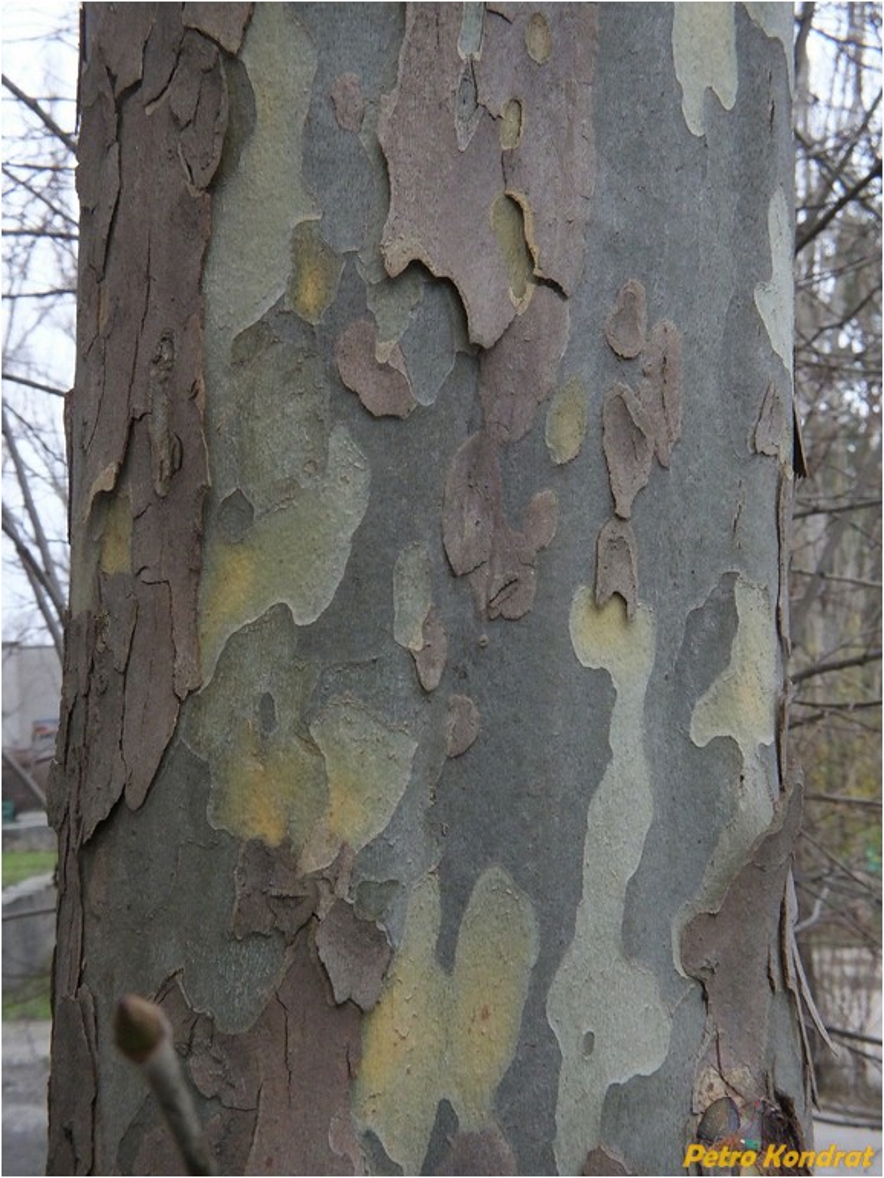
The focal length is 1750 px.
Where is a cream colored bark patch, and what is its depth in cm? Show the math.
Location: (601, 898)
Endpoints: (578, 1169), (620, 600)
Size in pixels = sqrt((620 - 578)^2 + (1169 - 600)^2) = 571 px
Actual size: about 23.9 cm
Depth = focal length * actual size / size in pixels = 1750 * 23.9 / 571 = 73.2 cm
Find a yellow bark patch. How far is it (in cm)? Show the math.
Location: (445, 1018)
Endpoints: (390, 1155), (503, 871)
Size in pixels = sqrt((503 - 390)^2 + (1155 - 871)^2) = 306 px
Actual size: about 12.5 cm
Depth = focal length * actual size / size in pixels = 1750 * 12.5 / 306 = 71.5 cm
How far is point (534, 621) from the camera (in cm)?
73.0
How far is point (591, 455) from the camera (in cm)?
74.2
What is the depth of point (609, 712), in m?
0.74
